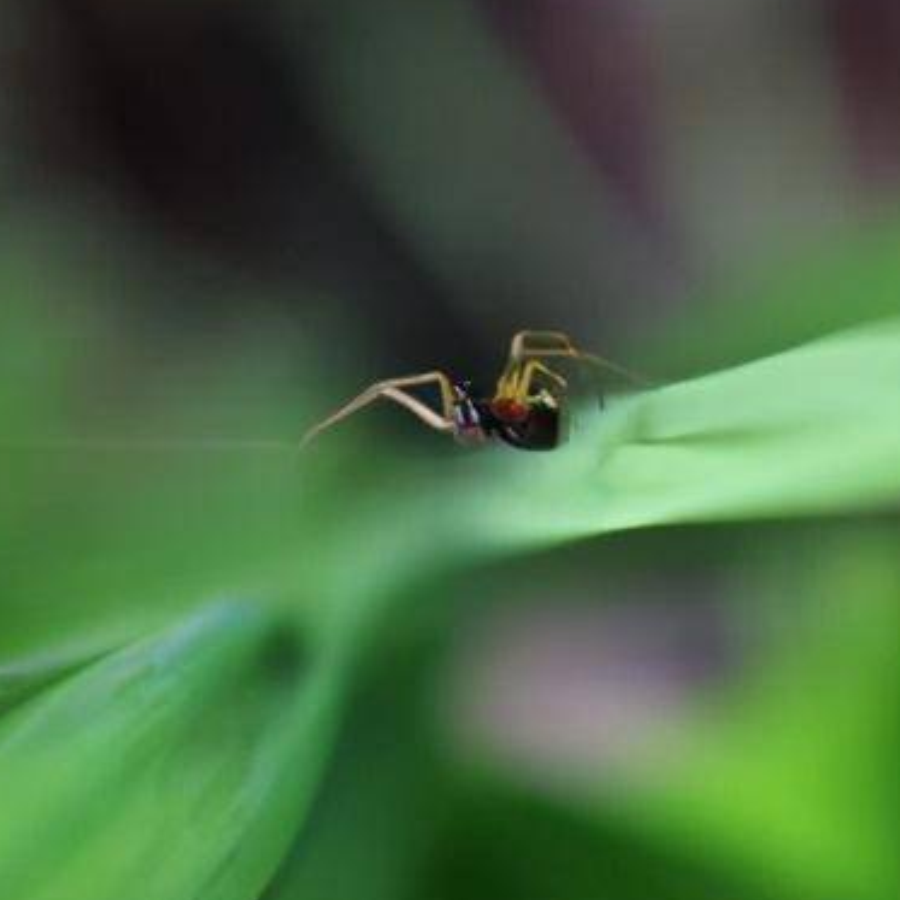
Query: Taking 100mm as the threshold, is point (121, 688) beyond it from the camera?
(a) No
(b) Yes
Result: (a) No
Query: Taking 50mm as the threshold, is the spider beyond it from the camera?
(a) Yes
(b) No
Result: (a) Yes
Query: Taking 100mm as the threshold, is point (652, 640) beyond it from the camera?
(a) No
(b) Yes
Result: (b) Yes
